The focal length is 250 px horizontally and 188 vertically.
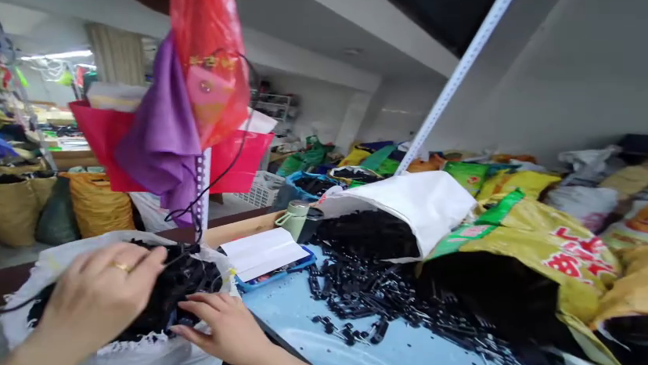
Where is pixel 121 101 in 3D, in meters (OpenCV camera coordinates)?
(-0.320, -0.174, 0.375)

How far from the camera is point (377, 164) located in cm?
294.7

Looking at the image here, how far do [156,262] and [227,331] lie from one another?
14.4 centimetres

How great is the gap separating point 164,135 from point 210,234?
42.1 cm

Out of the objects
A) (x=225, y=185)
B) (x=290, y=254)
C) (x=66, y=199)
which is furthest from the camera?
(x=66, y=199)

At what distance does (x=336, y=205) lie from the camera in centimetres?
104.9

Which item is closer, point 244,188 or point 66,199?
point 244,188

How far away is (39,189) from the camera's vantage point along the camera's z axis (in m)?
1.634

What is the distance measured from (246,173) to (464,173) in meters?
2.755

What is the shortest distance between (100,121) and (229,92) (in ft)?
0.699

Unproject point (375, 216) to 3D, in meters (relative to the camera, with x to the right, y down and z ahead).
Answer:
(0.208, 0.190, 1.095)

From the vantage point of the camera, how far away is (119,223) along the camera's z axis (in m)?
1.751

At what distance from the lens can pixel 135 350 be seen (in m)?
0.213

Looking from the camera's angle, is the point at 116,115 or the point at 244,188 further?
the point at 244,188

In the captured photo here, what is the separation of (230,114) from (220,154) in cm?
11.9

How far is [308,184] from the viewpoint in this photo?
1.193 meters

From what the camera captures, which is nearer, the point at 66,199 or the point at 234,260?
the point at 234,260

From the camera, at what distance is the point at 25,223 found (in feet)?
4.850

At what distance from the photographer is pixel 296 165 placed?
3.973m

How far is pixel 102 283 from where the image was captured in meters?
0.145

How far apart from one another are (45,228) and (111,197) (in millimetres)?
755

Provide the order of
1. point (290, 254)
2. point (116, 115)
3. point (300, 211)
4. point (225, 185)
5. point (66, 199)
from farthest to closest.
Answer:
1. point (66, 199)
2. point (300, 211)
3. point (290, 254)
4. point (225, 185)
5. point (116, 115)

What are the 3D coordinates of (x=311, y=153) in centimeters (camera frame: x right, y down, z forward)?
(-20.9, -57.5, 409.4)
